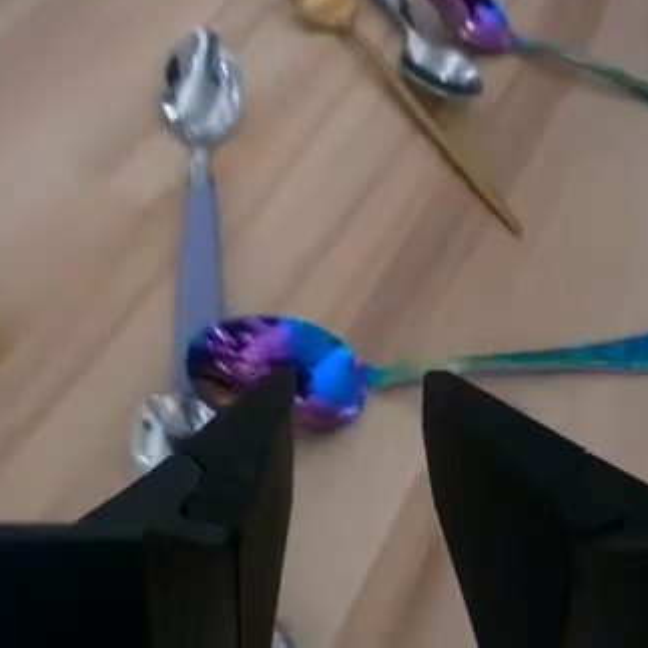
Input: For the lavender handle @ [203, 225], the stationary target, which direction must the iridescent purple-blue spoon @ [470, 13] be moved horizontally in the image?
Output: left
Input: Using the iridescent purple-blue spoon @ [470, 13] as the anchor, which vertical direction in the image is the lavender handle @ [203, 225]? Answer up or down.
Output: down
